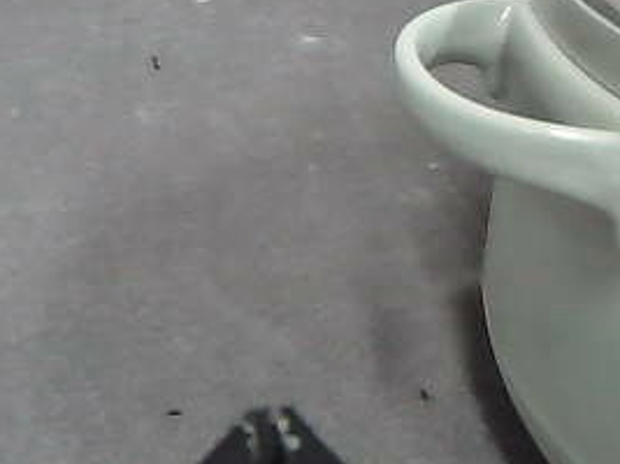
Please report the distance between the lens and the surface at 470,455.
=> 29.1 centimeters
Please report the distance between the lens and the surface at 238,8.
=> 56.2 centimeters
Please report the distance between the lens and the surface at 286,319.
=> 34.3 centimeters
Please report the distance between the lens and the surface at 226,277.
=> 36.2 centimeters
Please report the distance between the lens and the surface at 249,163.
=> 42.6 centimeters
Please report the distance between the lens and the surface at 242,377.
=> 31.9 centimeters
